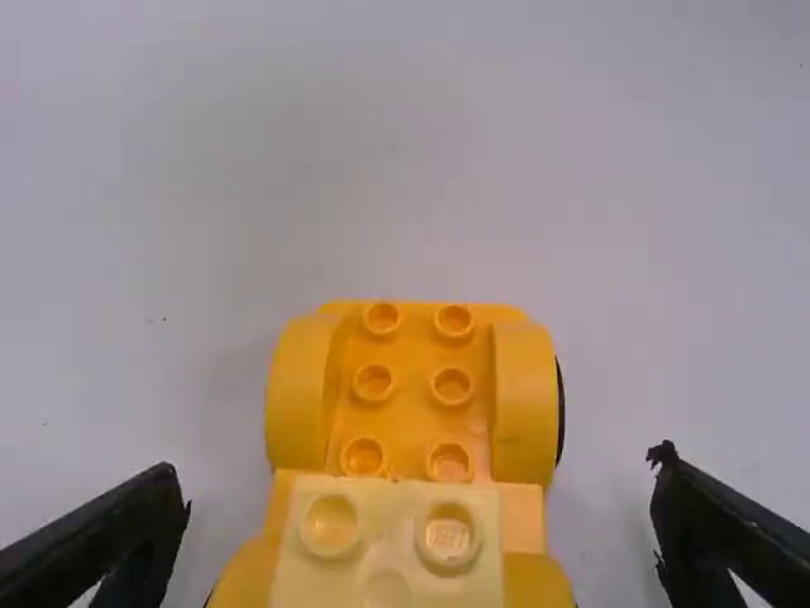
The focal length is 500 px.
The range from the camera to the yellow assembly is 9.8cm.
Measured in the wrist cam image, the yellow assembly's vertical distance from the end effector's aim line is 0.9cm up.
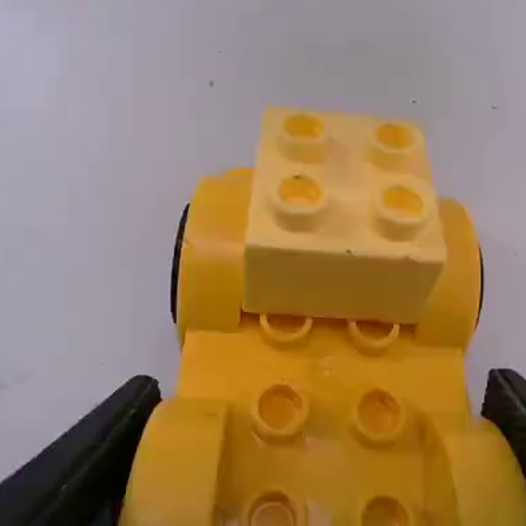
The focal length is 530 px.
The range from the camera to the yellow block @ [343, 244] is 8.4cm.
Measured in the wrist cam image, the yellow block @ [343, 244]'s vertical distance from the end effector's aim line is 3.2cm up.
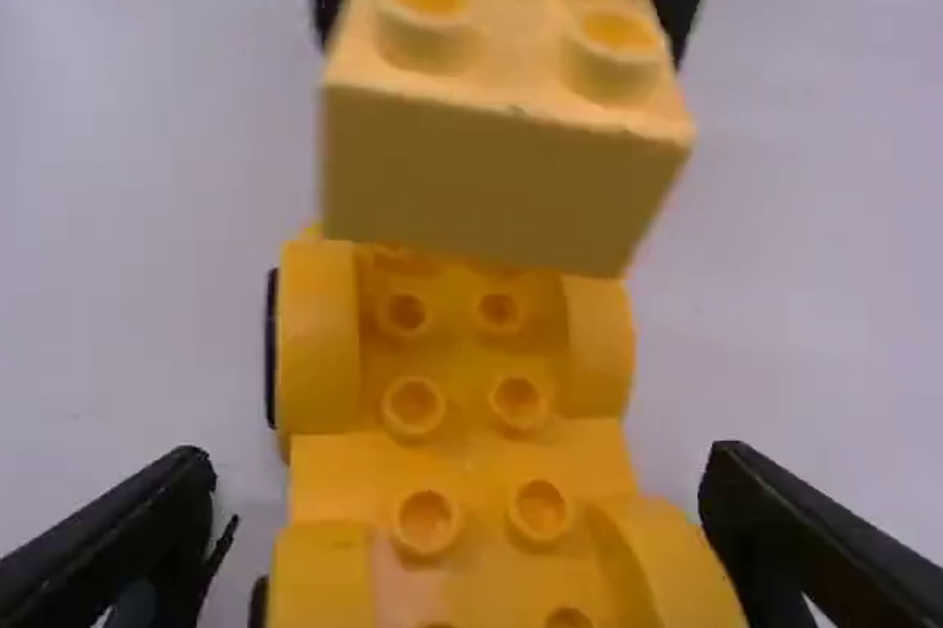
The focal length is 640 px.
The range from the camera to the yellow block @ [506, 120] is 5.3cm.
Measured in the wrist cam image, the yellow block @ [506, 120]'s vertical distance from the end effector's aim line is 5.9cm up.
